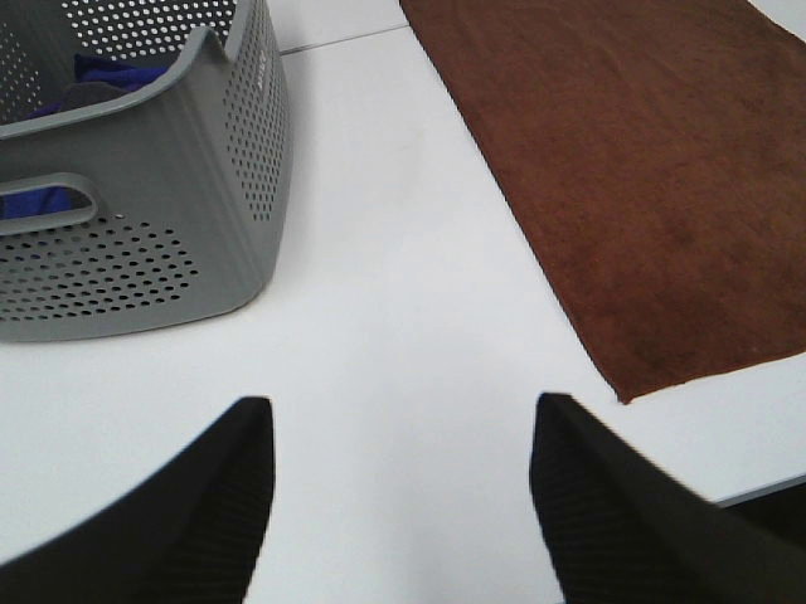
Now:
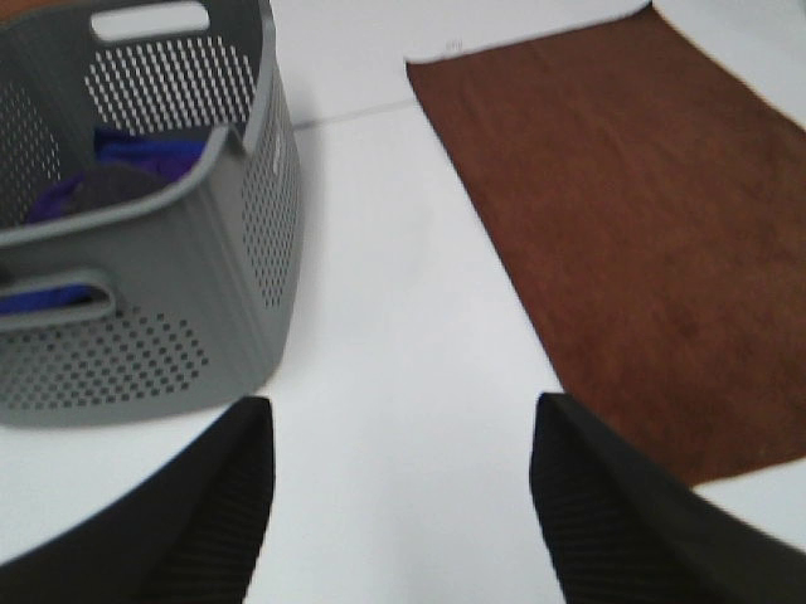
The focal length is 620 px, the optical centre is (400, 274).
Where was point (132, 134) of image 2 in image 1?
[114, 59]
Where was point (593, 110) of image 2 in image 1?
[591, 29]
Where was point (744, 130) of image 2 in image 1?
[745, 44]
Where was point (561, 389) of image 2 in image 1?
[554, 299]
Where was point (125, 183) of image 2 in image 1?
[107, 99]
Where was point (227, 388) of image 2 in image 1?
[218, 300]
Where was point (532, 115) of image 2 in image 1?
[527, 35]
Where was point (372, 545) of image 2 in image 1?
[365, 447]
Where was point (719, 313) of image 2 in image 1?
[716, 222]
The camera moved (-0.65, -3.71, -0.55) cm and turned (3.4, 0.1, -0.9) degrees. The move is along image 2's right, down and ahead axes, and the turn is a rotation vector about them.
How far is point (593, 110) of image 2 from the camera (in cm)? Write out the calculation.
Match in image 1: (591, 29)
Lens distortion: small
Corrected for the turn = (591, 29) rotated by (-3.4, -0.1, 0.9) degrees = (589, 74)
Parallax in y = 74 - 110 = -36 px
Pixels from centre = 74 - 274 = -200 px
Depth = (focal length * move down - pixels from centre * move ahead) / parallax = (620 * (-3.71) - (-200) * (-0.55)) / (-36) = (-2300.2 - 110) / (-36) = -2410.2 / (-36) = 66.9 cm
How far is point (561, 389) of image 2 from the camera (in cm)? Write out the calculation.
Match in image 1: (554, 299)
Lens distortion: small
Corrected for the turn = (554, 299) rotated by (-3.4, -0.1, 0.9) degrees = (553, 338)
Parallax in y = 338 - 389 = -51 px
Pixels from centre = 338 - 274 = 64 px
Depth = (focal length * move down - pixels from centre * move ahead) / parallax = (620 * (-3.71) - 64 * (-0.55)) / (-51) = (-2300.2 - (-35.2)) / (-51) = -2265 / (-51) = 44.4 cm
